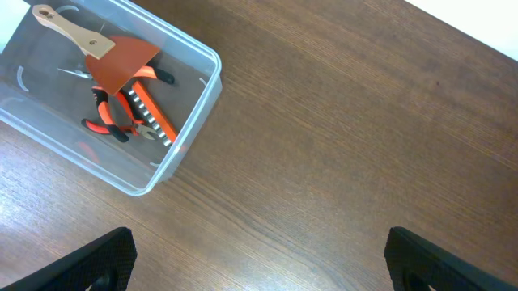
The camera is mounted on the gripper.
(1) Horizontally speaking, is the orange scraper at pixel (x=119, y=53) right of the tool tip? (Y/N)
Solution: N
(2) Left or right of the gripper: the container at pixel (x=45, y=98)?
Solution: left
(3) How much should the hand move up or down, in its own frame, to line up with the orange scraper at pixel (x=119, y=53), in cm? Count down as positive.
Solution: -3.5
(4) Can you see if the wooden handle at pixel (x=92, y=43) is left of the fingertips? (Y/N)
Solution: Y
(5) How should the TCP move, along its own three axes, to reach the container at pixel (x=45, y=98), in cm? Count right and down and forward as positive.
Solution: (-32.0, 2.8, 31.1)
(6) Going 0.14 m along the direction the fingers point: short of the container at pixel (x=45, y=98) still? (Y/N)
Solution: Y
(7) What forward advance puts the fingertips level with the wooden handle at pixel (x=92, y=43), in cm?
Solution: 32.5
